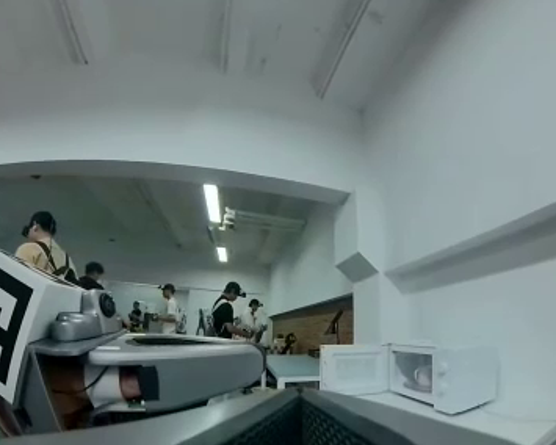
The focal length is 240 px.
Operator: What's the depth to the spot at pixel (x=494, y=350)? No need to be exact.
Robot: 0.6m
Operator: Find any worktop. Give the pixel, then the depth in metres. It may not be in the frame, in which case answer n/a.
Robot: (x=497, y=423), 0.4m
